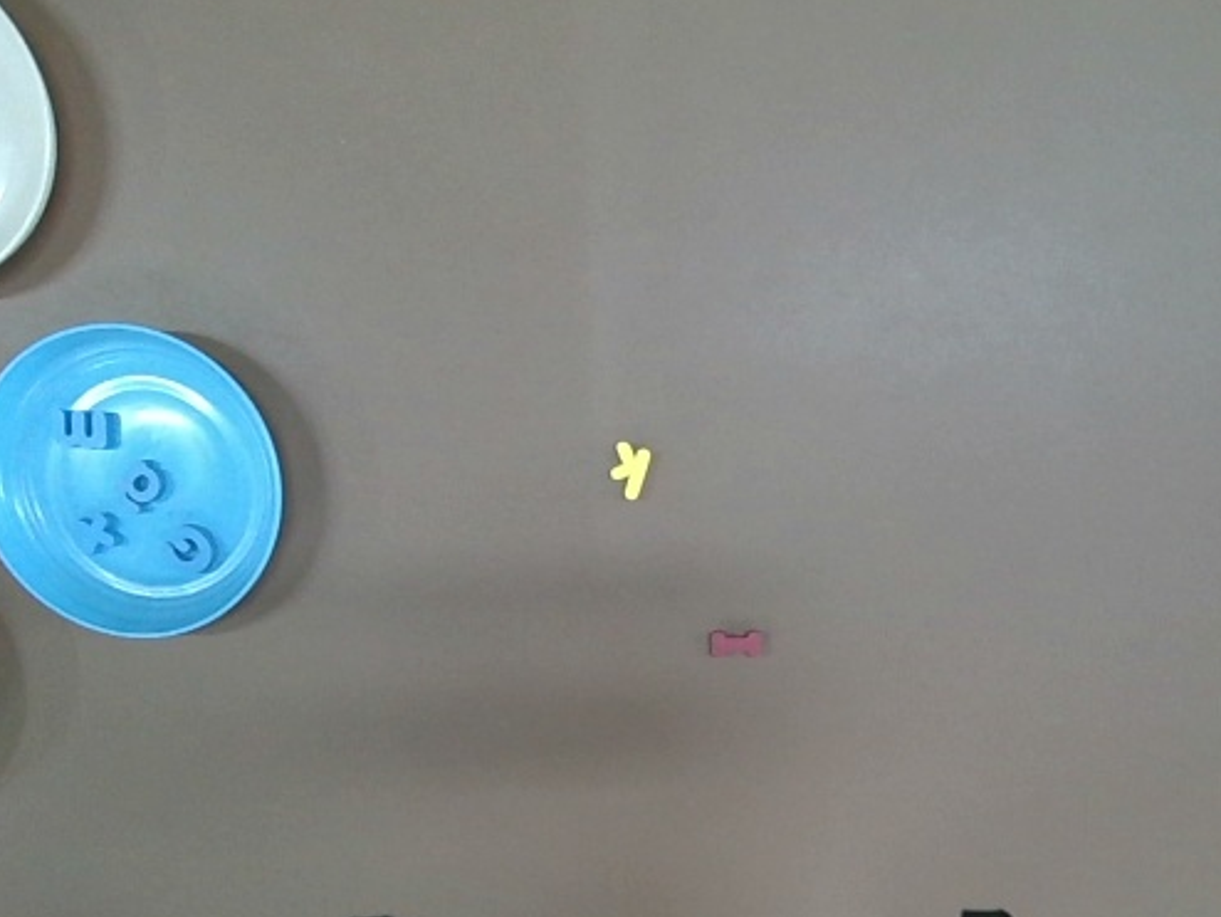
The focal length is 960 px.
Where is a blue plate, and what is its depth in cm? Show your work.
Pixel: (164, 389)
Edges: (127, 325), (127, 636)
Apparent size = 636 − 325 = 311 px
Actual size ≈ 19.7 cm
Distance = focal length × actual size / apparent size = 960 × 19.7 / 311 = 60.8 cm
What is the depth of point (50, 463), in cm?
61.5
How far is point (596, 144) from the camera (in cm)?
57.9
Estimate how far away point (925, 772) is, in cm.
64.7
